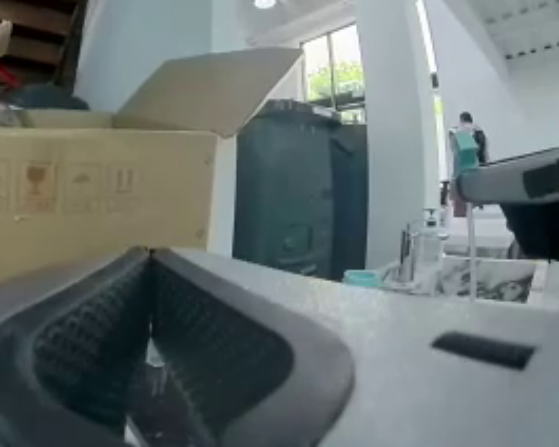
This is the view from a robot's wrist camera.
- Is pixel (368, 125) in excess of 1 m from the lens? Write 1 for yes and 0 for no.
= 1
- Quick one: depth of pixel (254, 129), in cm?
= 106.5
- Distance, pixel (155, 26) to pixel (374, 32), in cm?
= 95.6
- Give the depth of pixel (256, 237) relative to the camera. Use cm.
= 108.6
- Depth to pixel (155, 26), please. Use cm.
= 96.2
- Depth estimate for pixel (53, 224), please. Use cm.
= 35.4
